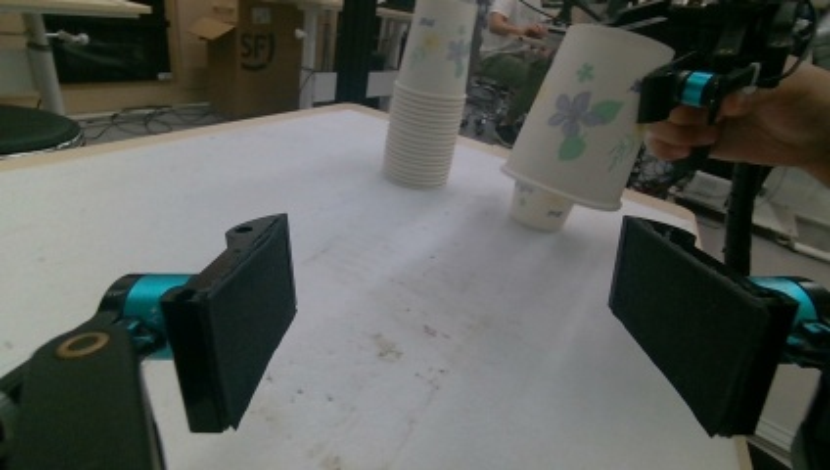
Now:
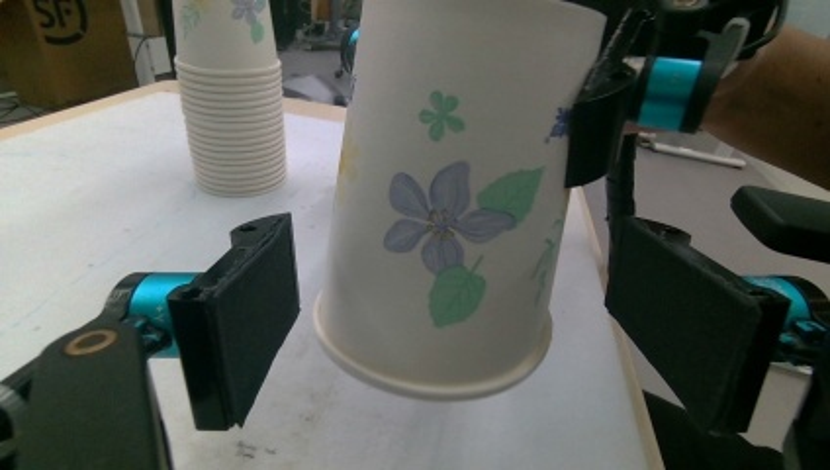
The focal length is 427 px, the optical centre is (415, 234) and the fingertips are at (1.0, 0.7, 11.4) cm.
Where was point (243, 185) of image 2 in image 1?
[419, 180]
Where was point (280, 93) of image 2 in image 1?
[460, 117]
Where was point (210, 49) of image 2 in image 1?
[424, 78]
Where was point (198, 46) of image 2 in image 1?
[417, 74]
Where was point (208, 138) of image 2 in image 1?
[403, 140]
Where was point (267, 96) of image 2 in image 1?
[451, 117]
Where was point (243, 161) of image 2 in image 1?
[424, 162]
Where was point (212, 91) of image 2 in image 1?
[416, 106]
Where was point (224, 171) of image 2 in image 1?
[408, 167]
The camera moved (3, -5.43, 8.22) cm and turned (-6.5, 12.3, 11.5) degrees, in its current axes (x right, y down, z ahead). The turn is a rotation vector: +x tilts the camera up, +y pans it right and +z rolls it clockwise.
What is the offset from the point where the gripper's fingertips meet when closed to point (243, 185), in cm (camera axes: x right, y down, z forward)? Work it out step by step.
Same point in image 1: (419, 180)
Lens distortion: small
Without the rotation = (419, 180) rotated by (6.5, -12.3, -11.5) degrees = (309, 138)
Parallax in x = 309 - 243 = 66 px
Pixels from centre = 309 - 415 = -106 px
Depth = (focal length × move right - pixels from centre × move ahead) / parallax = (427 × 3 - (-106) × 8.22) / 66 = (1281 - (-871.32)) / 66 = 2152.32 / 66 = 32.6 cm
Right of the camera = (x - centre x) × depth / focal length = (243 - 415) × 32.6 / 427 = -13.1 cm
Down from the camera = (y - centre y) × depth / focal length = (185 - 234) × 32.6 / 427 = -3.7 cm
Offset = (right, down, depth) - fingertips = (-13.1, -3.7, 32.6) - (1.0, 0.7, 11.4) = (-14.1, -4.4, 21.2) cm
Between the fingers? no
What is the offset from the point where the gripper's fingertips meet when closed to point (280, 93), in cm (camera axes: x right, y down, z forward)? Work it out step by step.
Same point in image 1: (460, 117)
Lens distortion: small
Without the rotation = (460, 117) rotated by (6.5, -12.3, -11.5) degrees = (338, 65)
Parallax in x = 338 - 280 = 58 px
Pixels from centre = 338 - 415 = -77 px
Depth = (focal length × move right - pixels from centre × move ahead) / parallax = (427 × 3 - (-77) × 8.22) / 58 = (1281 - (-632.94)) / 58 = 1913.94 / 58 = 33.0 cm
Right of the camera = (x - centre x) × depth / focal length = (280 - 415) × 33.0 / 427 = -10.4 cm
Down from the camera = (y - centre y) × depth / focal length = (93 - 234) × 33.0 / 427 = -10.9 cm
Offset = (right, down, depth) - fingertips = (-10.4, -10.9, 33.0) - (1.0, 0.7, 11.4) = (-11.4, -11.6, 21.6) cm
Between the fingers? no
